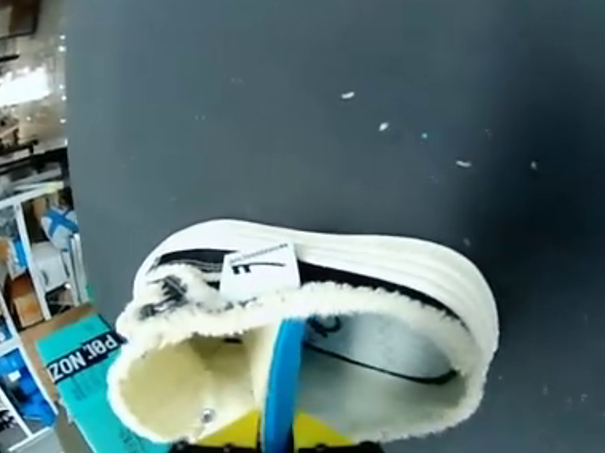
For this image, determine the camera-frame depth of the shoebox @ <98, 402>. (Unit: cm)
36.3

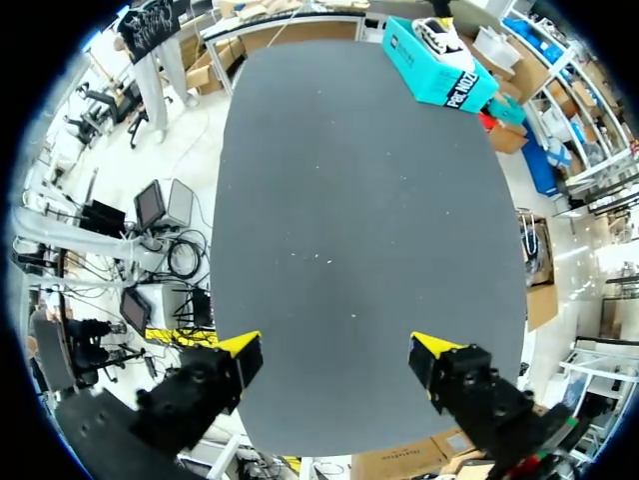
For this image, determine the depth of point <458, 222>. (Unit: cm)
36.2

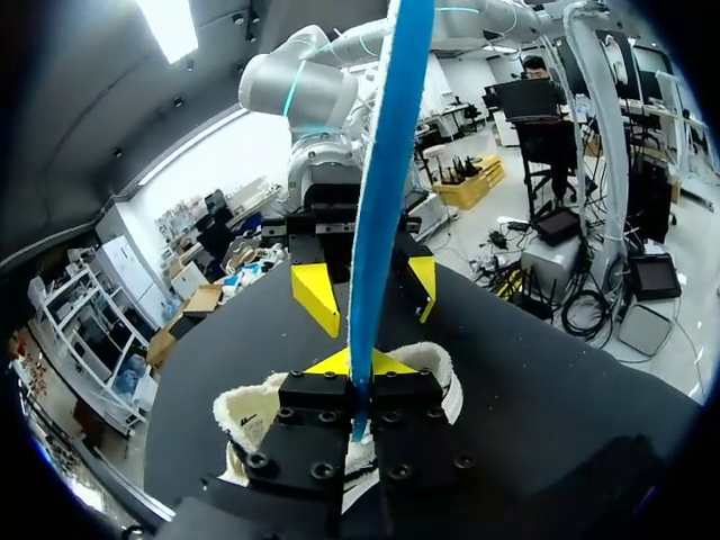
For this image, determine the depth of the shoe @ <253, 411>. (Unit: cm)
12.2

